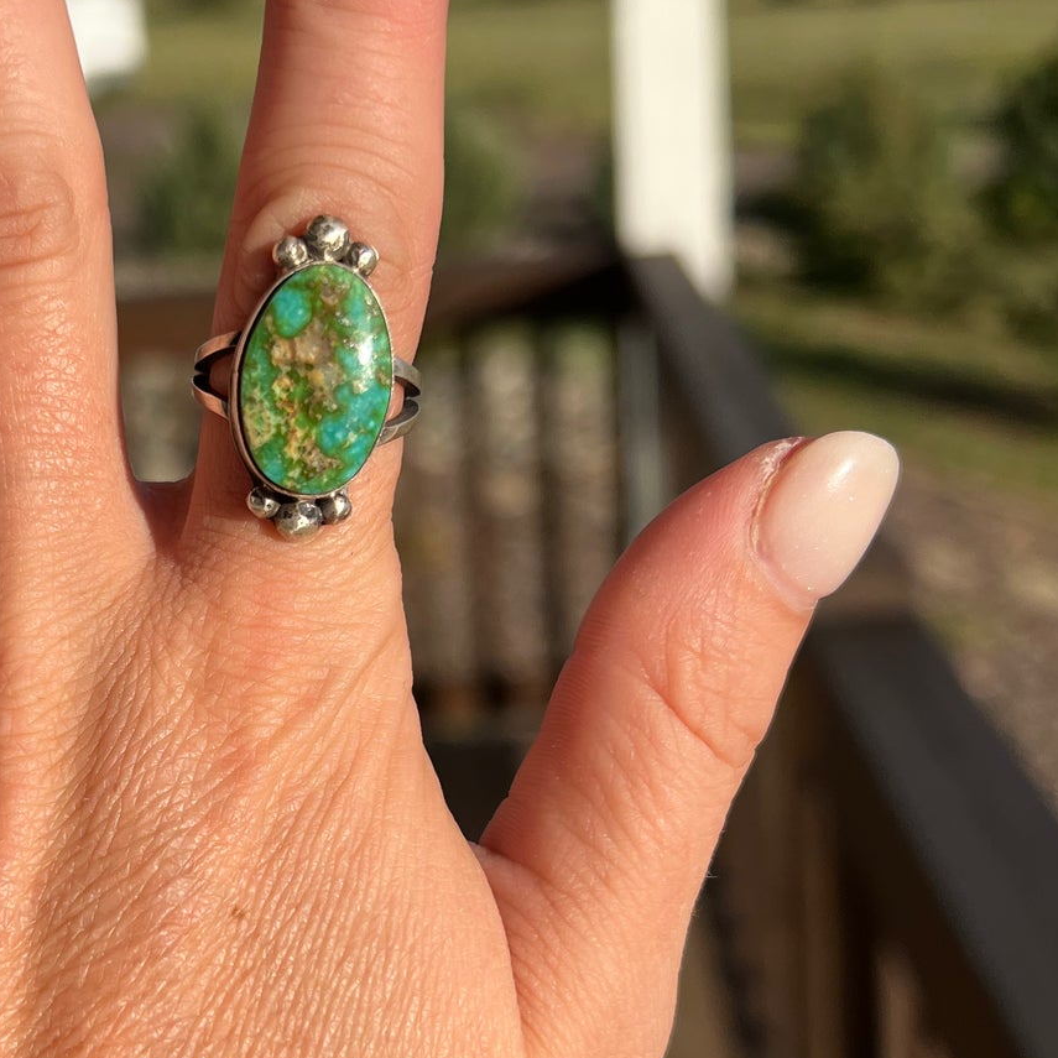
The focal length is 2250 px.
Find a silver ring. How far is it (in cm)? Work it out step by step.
Position in the image: (311, 379)
Edges: (292, 537), (331, 217)
Apparent size = sqrt((331 - 292)^2 + (537 - 217)^2) = 322 px
Actual size ≈ 2.8 cm
Depth = focal length * actual size / apparent size = 2250 * 2.8 / 322 = 19.6 cm
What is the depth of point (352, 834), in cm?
20.0
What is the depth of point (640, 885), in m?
0.206
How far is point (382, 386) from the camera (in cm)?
19.8
